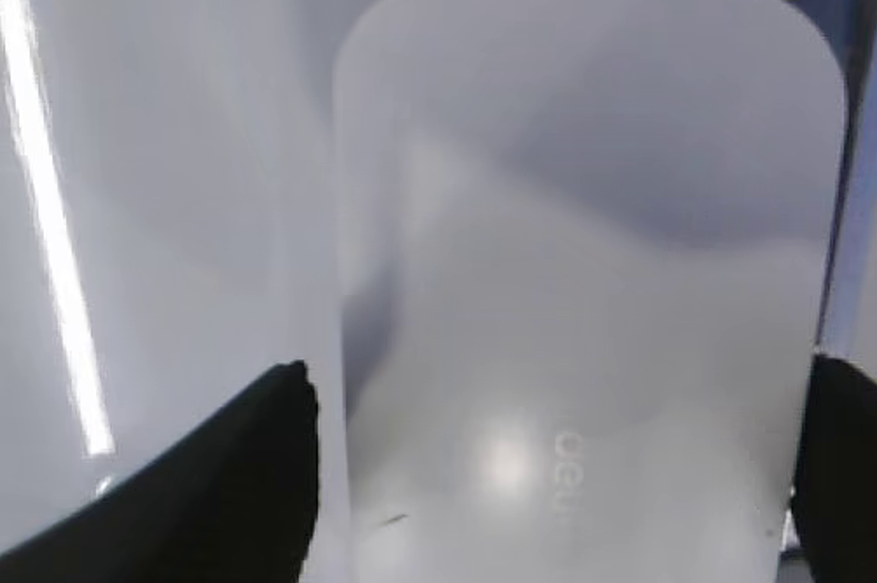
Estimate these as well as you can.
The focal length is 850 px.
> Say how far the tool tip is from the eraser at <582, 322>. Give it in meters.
0.018
